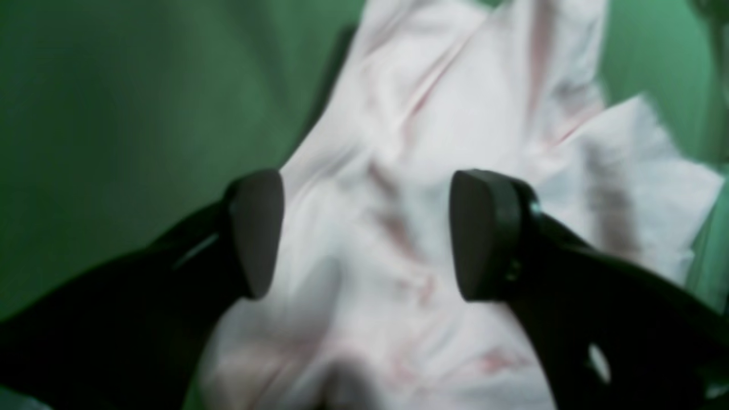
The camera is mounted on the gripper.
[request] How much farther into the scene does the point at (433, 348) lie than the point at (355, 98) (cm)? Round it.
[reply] 3
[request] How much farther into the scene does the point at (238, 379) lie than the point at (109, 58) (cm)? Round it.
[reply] 3
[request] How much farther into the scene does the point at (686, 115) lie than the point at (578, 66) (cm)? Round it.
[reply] 14
